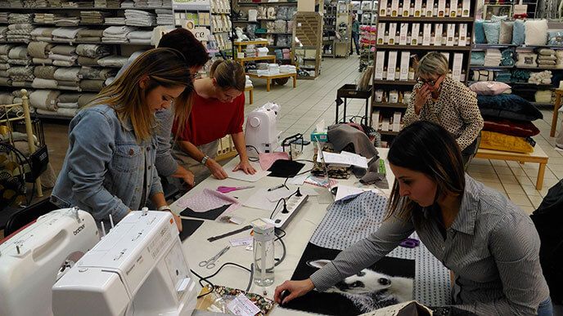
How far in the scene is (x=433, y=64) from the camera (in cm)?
341

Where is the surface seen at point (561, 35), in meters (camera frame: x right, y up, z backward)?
(4.88, 2.14, -7.54)

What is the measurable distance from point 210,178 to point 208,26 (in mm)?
3574

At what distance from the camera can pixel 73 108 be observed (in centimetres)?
669

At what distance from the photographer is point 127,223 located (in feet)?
4.23

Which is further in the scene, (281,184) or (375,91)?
(375,91)

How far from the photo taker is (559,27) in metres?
8.02

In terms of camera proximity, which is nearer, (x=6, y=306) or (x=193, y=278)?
(x=6, y=306)

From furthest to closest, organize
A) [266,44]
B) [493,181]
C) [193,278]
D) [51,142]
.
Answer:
[266,44] > [51,142] > [493,181] > [193,278]

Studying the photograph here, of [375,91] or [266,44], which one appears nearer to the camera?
[375,91]

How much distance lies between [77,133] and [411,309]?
1271 mm

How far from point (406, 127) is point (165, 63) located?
3.01 ft

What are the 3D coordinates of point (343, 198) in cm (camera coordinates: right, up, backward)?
(32, -21, -225)

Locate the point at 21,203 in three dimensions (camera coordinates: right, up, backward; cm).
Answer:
(-241, -42, -401)

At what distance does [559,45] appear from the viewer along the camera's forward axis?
7629 millimetres

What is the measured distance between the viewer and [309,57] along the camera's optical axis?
37.9 feet

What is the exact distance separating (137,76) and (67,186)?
1.68 feet

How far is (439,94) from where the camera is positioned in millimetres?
3619

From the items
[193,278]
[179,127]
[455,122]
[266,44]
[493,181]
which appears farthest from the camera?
[266,44]

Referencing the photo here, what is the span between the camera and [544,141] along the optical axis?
6156 mm

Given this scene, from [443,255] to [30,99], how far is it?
23.4 feet

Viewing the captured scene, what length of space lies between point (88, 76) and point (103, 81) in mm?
235

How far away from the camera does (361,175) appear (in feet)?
8.68
